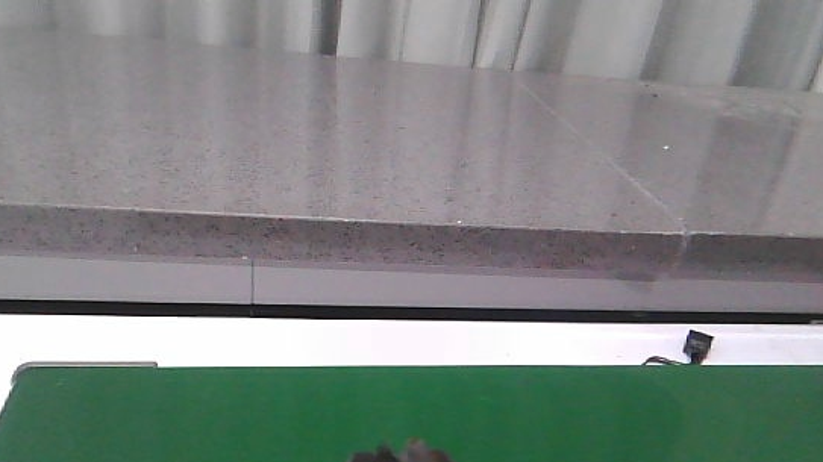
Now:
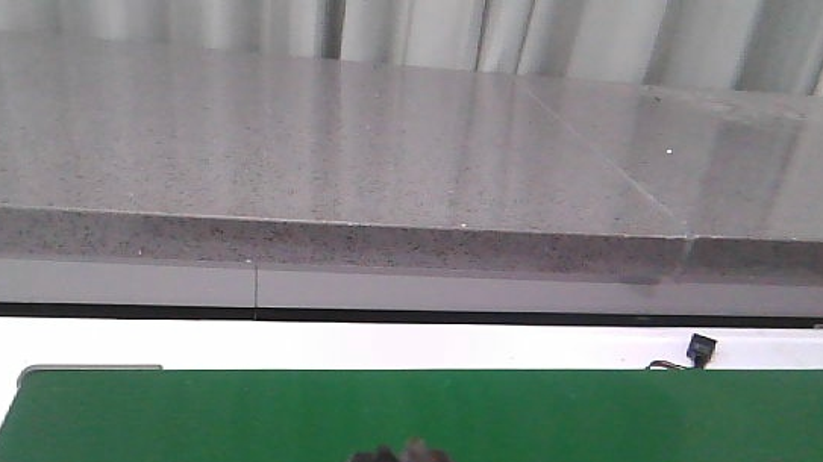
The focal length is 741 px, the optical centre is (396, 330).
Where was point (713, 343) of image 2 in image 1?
[709, 339]
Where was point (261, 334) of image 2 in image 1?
[257, 330]
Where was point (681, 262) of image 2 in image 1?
[678, 258]
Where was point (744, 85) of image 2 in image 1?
[741, 81]
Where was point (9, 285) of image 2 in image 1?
[4, 282]
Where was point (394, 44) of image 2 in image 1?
[391, 40]
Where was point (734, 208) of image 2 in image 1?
[731, 204]
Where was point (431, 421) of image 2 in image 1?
[427, 418]
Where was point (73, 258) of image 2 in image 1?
[68, 255]
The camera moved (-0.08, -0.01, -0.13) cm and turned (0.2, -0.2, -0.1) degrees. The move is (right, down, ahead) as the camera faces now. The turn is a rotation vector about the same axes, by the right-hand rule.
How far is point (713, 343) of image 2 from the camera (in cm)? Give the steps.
Match in image 1: (709, 339)
Lens distortion: small
Without the rotation = (709, 339) rotated by (-0.2, 0.2, 0.1) degrees = (712, 342)
Parallax in x = 712 - 713 = -1 px, too small to triangulate
Estimated depth ≈ 66.7 cm
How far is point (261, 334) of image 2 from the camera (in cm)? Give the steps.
Match in image 1: (257, 330)
Lens distortion: small
Without the rotation = (257, 330) rotated by (-0.2, 0.2, 0.1) degrees = (260, 332)
Parallax in y = 332 - 334 = -2 px, too small to triangulate
Estimated depth ≈ 62.6 cm
